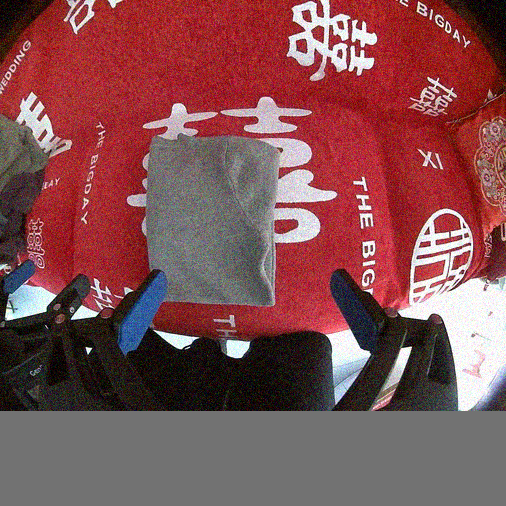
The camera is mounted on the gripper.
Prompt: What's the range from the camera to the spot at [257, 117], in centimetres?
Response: Approximately 34.7 cm.

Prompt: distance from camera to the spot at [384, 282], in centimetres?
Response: Approximately 28.6 cm.

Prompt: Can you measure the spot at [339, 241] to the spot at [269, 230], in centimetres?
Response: Approximately 13.1 cm.

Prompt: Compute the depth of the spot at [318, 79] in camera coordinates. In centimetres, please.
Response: Approximately 29.3 cm.

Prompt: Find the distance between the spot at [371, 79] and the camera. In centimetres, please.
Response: Approximately 25.6 cm.

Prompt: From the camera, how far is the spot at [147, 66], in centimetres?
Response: Approximately 24.6 cm.

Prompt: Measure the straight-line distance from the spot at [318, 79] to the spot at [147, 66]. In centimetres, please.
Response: Approximately 32.4 cm.

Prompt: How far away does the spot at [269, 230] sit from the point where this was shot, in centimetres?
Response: Approximately 26.3 cm.

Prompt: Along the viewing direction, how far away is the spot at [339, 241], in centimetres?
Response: Approximately 30.0 cm.

